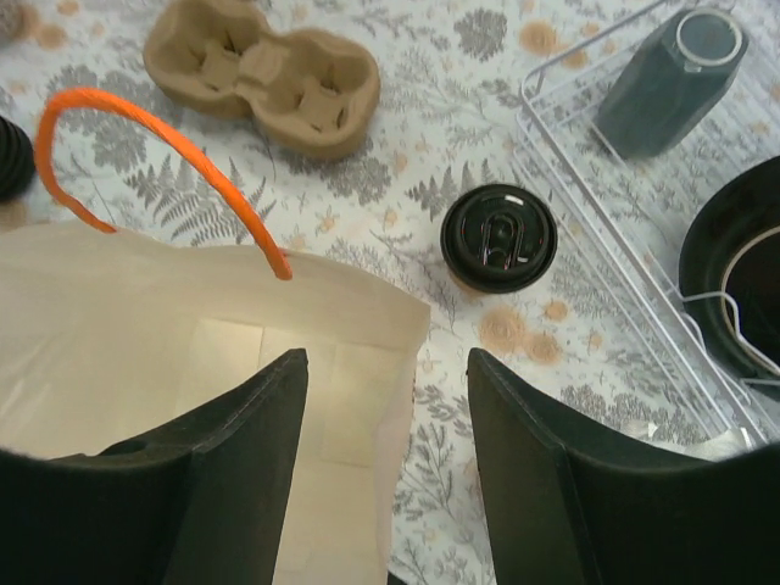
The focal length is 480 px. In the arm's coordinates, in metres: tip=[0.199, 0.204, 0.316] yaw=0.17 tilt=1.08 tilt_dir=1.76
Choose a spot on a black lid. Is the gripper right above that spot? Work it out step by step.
Black lid: at (499, 237)
Going straight down, the gripper lands at: (398, 384)
Offset right in the picture ≈ 0.077 m
Offset up in the picture ≈ 0.107 m
Picture right, in the arm's axes = (cos(yaw), sin(yaw)) = (cos(0.17), sin(0.17)) = (0.986, 0.169)
Picture up, in the arm's axes = (-sin(yaw), cos(yaw)) = (-0.169, 0.986)
Move = offset right × picture right + offset up × picture up = 0.077 × (0.986, 0.169) + 0.107 × (-0.169, 0.986) = (0.058, 0.119) m
New position = tip + move = (0.199, 0.204) + (0.058, 0.119) = (0.257, 0.323) m
Length of the move = √(0.058² + 0.119²) = 0.132 m
Lined up (within 0.02 m)? 0.132 ≥ 0.02, so no
